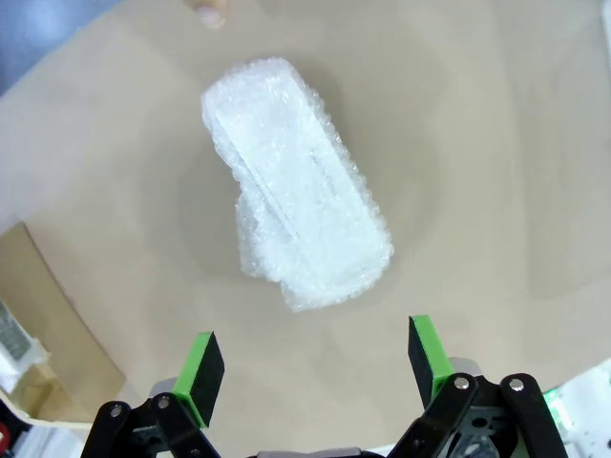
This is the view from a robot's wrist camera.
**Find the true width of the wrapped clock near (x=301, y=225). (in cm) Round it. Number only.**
8

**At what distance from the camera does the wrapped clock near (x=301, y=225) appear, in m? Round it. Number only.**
0.20

